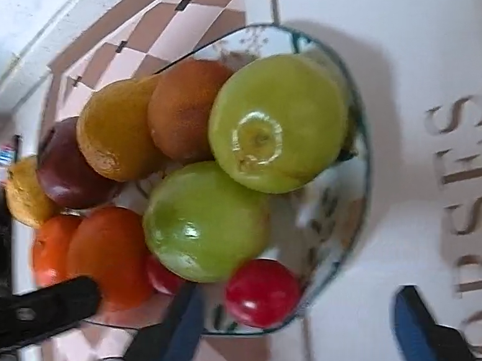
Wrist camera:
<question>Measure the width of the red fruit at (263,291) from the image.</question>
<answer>27 mm.</answer>
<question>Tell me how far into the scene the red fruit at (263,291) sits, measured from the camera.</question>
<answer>143 mm.</answer>
